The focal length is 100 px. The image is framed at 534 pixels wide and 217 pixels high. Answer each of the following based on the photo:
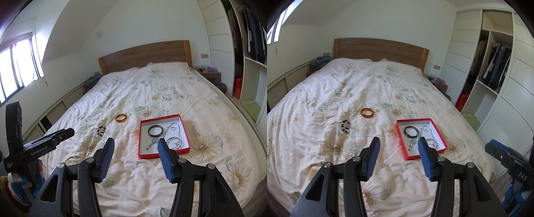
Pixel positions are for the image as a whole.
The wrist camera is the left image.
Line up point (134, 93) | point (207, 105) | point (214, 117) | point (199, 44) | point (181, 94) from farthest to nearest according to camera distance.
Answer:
point (199, 44), point (134, 93), point (181, 94), point (207, 105), point (214, 117)

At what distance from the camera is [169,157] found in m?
0.082

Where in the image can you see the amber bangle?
[121,118]

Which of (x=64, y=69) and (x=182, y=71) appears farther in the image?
(x=64, y=69)

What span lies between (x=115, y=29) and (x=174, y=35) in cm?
117.3

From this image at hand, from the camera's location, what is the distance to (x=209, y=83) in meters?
0.885

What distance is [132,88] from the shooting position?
1.055m

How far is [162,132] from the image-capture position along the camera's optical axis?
47.3cm

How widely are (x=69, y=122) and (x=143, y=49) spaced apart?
5.631 ft

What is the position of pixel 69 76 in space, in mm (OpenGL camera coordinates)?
(-1329, 740, -1640)

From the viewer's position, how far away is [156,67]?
1.442 meters

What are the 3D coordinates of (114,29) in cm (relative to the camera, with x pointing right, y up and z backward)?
(-44.2, 171.1, -152.2)

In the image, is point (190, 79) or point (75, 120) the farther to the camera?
point (190, 79)

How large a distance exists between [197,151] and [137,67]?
1.800 metres

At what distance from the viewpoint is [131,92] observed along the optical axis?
3.201ft

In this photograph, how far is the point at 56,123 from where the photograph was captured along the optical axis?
34.65 inches

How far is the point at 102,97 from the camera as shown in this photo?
105.5 cm

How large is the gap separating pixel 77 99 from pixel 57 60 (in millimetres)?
949

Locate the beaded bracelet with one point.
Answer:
(100, 129)
